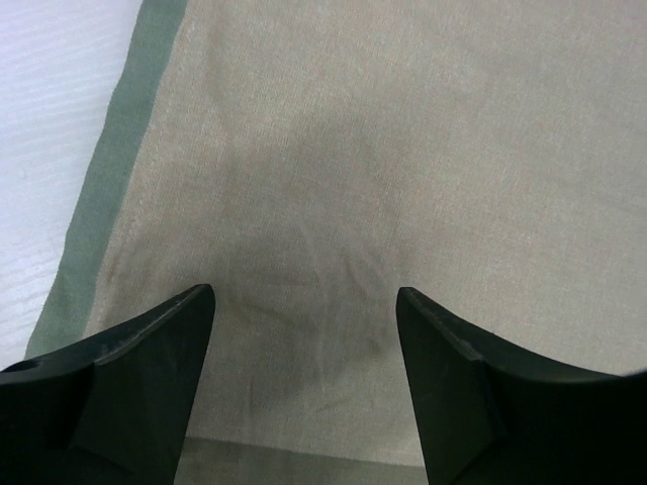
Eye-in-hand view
what is distance of pixel [90, 210] to the camera
(in centimeters) Return JSON. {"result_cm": 14.1}
What's the depth to pixel [256, 325]? (in centimeters) Return JSON. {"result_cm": 15.7}
Depth estimate for pixel [29, 210], please. (in centimeters) Return JSON. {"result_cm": 13.9}
Distance from pixel [567, 256] to pixel [341, 414]? (in centimeters) Return JSON. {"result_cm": 13.7}
Compute the depth of pixel [567, 256] in camera coordinates. (in centimeters) Return JSON. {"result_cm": 19.7}
Can you tell if pixel [341, 414] is closer to the camera than pixel [136, 64]? Return JSON. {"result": false}
